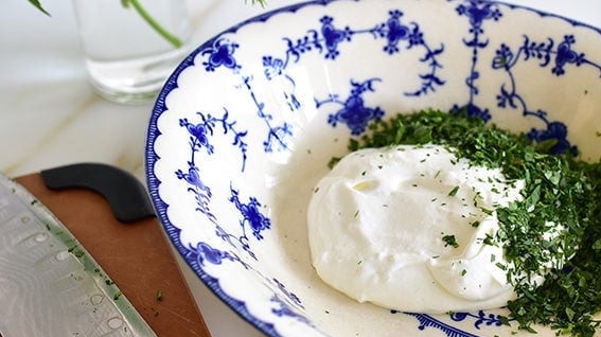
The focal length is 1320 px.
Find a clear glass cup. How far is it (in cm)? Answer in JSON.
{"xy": [128, 18], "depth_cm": 53.5}
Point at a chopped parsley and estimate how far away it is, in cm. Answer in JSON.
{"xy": [546, 224], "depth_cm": 47.4}
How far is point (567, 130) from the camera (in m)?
0.535
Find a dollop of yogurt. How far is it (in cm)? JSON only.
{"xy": [411, 230], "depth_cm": 47.0}
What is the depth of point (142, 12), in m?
0.524
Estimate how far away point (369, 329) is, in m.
0.456
